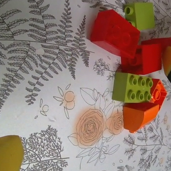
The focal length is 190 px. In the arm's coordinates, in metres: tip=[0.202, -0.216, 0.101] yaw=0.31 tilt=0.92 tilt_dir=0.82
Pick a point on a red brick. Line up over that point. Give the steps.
Red brick: at (114, 32)
Going straight down, the gripper lands at: (33, 112)
Offset right in the image ≈ 0.068 m
Offset up in the image ≈ 0.067 m
Image right, in the arm's axes = (cos(yaw), sin(yaw)) = (cos(0.31), sin(0.31)) = (0.952, 0.305)
Image up, in the arm's axes = (-sin(yaw), cos(yaw)) = (-0.305, 0.952)
Move = offset right * image right + offset up * image up = 0.068 * (0.952, 0.305) + 0.067 * (-0.305, 0.952) = (0.044, 0.085) m
Target = tip + move = (0.202, -0.216) + (0.044, 0.085) = (0.246, -0.131) m
Length of the move = sqrt(0.044^2 + 0.085^2) = 0.096 m
Lined up before moving (within 0.02 m)? 0.096 >= 0.02, so no
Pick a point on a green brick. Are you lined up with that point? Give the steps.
Green brick: at (133, 87)
Going straight down, the gripper lands at: (33, 112)
Offset right in the image ≈ 0.104 m
Offset up in the image ≈ 0.011 m
Image right, in the arm's axes = (cos(yaw), sin(yaw)) = (cos(0.31), sin(0.31)) = (0.952, 0.305)
Image up, in the arm's axes = (-sin(yaw), cos(yaw)) = (-0.305, 0.952)
Move = offset right * image right + offset up * image up = 0.104 * (0.952, 0.305) + 0.011 * (-0.305, 0.952) = (0.096, 0.042) m
Target = tip + move = (0.202, -0.216) + (0.096, 0.042) = (0.298, -0.174) m
Length of the move = sqrt(0.096^2 + 0.042^2) = 0.105 m
Lined up (within 0.02 m)? 0.105 >= 0.02, so no
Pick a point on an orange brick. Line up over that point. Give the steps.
Orange brick: at (139, 113)
Going straight down, the gripper lands at: (33, 112)
Offset right in the image ≈ 0.108 m
Offset up in the image ≈ -0.019 m
Image right, in the arm's axes = (cos(yaw), sin(yaw)) = (cos(0.31), sin(0.31)) = (0.952, 0.305)
Image up, in the arm's axes = (-sin(yaw), cos(yaw)) = (-0.305, 0.952)
Move = offset right * image right + offset up * image up = 0.108 * (0.952, 0.305) + (-0.019) * (-0.305, 0.952) = (0.109, 0.015) m
Target = tip + move = (0.202, -0.216) + (0.109, 0.015) = (0.311, -0.201) m
Length of the move = sqrt(0.109^2 + 0.015^2) = 0.110 m
Lined up before moving (within 0.02 m)? 0.110 >= 0.02, so no
